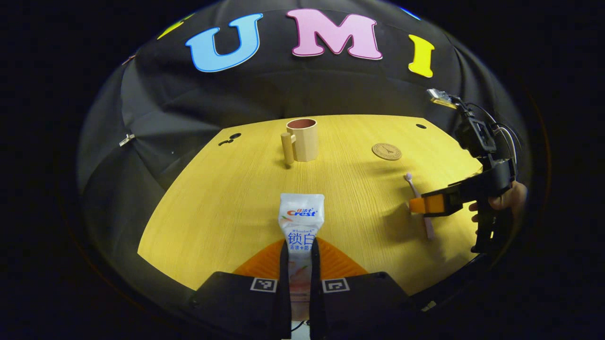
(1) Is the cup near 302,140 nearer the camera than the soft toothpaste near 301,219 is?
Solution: no
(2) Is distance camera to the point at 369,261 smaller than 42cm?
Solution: yes
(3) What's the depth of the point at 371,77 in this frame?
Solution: It's roughly 44.7cm from the lens.
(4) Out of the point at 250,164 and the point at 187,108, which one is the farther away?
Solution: Looks like the point at 187,108.
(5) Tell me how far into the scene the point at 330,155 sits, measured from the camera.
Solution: Approximately 40.2cm.
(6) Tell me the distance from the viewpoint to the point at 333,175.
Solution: Approximately 33.7cm.
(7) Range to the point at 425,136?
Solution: Looks like 44.3cm.
